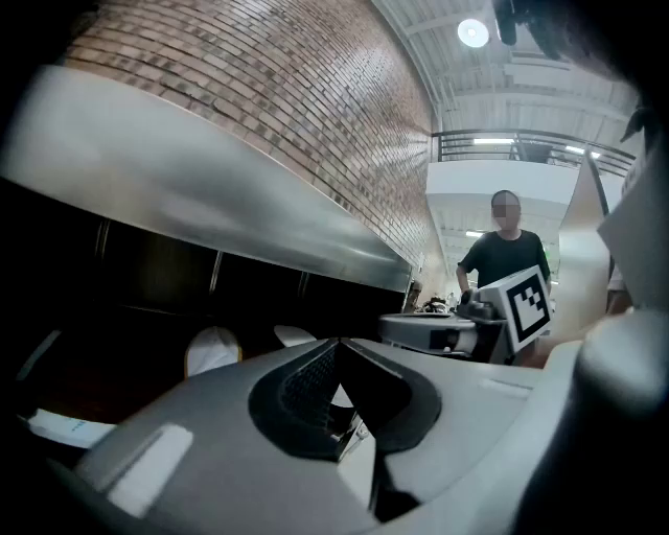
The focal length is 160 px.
How far is it from the point at (362, 122) over to the slipper at (212, 351), in centimeters? Just the number.
Answer:
136
Which of the point at (388, 203) or the slipper at (212, 351) is the shorter distance from the camera?
Answer:
slipper at (212, 351)
The point at (388, 203) to the point at (255, 142), how far, in centimeters? Just the number.
Answer:
108
Assess if the point at (269, 143) is at a larger distance from the camera than the point at (305, 258). (Y/N)
Answer:
Y.
From this vantage point, how far off is the point at (255, 142), in centimeters? Just the number.
Answer:
47
What's the distance from my viewpoint to the point at (419, 213), in centimeters? Just the number.
Answer:
189
Camera distance of the point at (362, 122), in centimeters? Just the number.
Answer:
86
